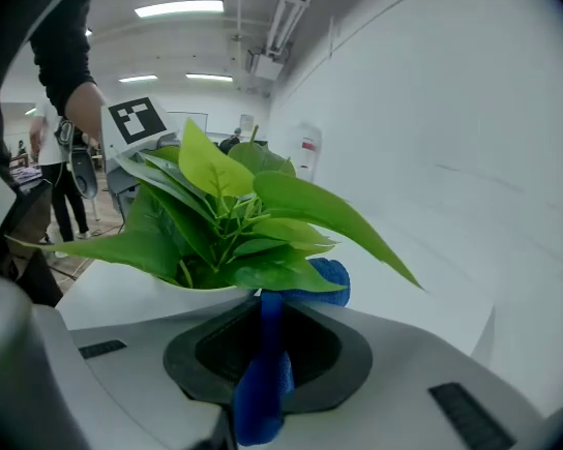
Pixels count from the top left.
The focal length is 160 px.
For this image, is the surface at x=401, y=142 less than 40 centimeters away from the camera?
nope
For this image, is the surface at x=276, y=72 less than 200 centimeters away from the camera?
nope
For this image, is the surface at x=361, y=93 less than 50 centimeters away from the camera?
nope
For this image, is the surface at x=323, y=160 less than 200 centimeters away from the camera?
yep
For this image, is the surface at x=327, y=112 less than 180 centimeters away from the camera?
yep
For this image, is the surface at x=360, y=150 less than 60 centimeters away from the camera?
nope
